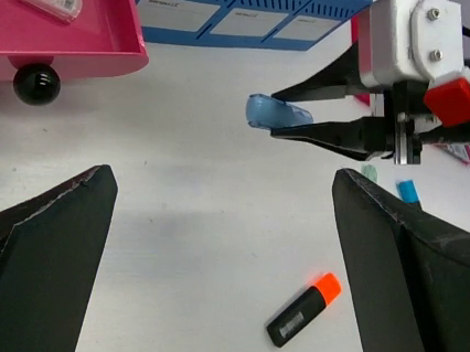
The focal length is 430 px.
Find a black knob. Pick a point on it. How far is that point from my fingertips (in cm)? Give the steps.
Where the fingertips would meet: at (222, 176), depth: about 14.9 cm
Black knob: at (36, 82), depth: about 29.2 cm
Forward = object depth - fingertip depth = 29.2 - 14.9 = 14.3 cm
Right of the fingertips: about -13.1 cm
Down from the fingertips: about -4.8 cm
Distance = sqrt(forward^2 + right^2 + down^2) = sqrt(14.3^2 + (-13.1)^2 + (-4.8)^2) = 20.0 cm
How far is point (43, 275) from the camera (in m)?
0.10
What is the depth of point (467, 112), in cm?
19.4
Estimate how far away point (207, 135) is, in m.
0.48
